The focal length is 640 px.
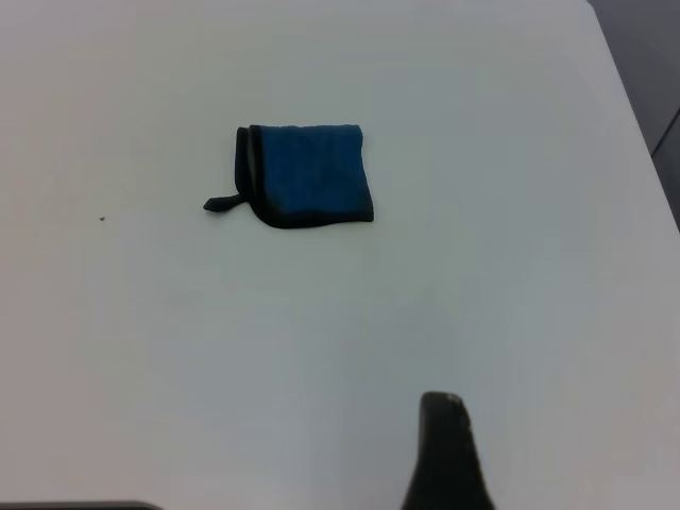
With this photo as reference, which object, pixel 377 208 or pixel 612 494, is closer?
pixel 612 494

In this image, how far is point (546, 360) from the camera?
20.01 inches

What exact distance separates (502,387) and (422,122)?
10.94 inches

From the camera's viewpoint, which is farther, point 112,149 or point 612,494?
point 112,149

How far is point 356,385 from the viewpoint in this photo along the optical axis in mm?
492

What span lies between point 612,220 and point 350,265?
242 mm

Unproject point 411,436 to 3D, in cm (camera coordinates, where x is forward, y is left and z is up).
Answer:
(47.3, -5.6, -12.8)

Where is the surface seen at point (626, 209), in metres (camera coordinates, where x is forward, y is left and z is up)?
(0.591, -0.265, 0.046)

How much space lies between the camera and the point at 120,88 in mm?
650

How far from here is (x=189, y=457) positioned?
1.509 ft

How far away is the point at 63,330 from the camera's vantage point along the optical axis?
20.01 inches

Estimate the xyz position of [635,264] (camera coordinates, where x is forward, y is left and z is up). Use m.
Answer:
(0.560, -0.259, -0.003)

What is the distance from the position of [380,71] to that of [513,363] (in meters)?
0.340

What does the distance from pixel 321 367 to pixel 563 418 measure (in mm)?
184

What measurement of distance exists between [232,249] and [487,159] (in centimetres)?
25.7

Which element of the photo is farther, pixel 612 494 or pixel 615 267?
pixel 615 267

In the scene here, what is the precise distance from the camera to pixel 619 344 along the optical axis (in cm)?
51.8

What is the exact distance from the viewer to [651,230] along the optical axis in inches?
22.83

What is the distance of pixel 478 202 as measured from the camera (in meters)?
0.590

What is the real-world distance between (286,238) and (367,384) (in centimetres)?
14.9

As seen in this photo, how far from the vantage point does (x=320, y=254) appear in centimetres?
55.3
